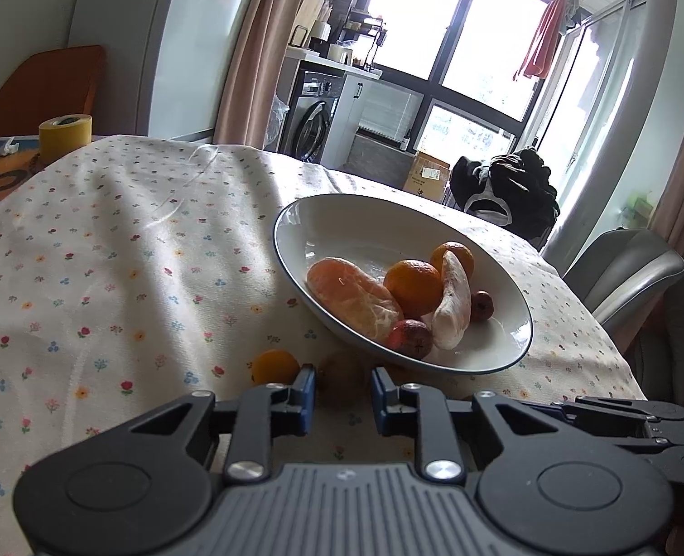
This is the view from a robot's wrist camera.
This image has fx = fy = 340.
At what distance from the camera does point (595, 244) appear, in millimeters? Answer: 1009 millimeters
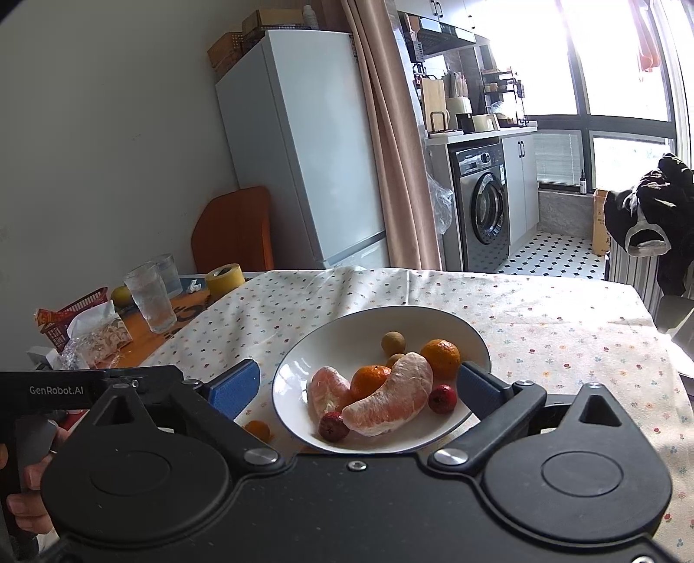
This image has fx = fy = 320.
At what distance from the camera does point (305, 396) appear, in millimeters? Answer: 310 millimeters
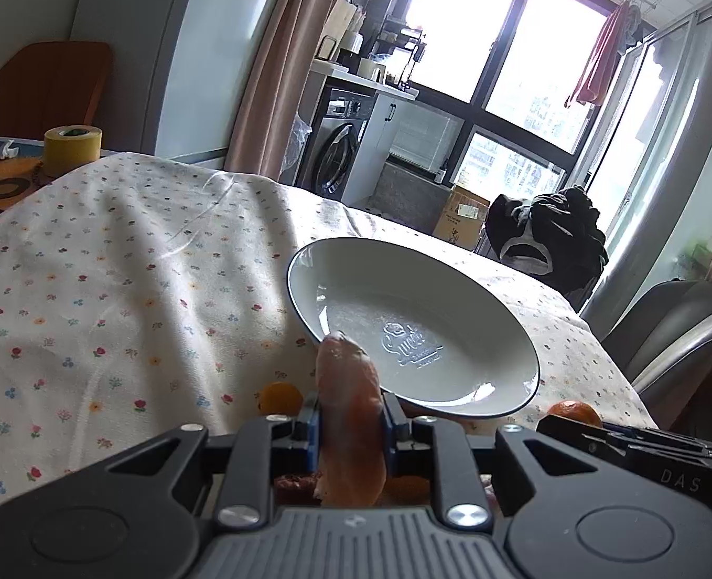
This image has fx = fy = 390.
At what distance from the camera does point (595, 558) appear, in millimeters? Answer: 41 millimeters
